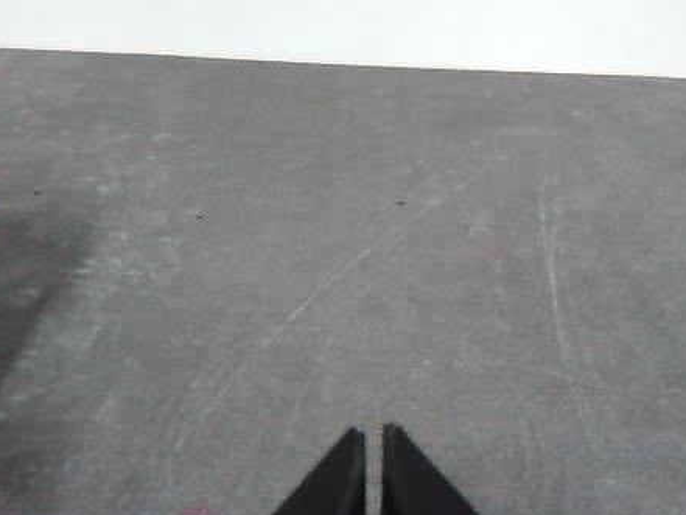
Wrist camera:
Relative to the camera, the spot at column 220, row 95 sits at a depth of 60.2 cm.
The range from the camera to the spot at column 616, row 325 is 35.2 cm.
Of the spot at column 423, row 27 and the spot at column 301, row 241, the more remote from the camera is the spot at column 423, row 27.
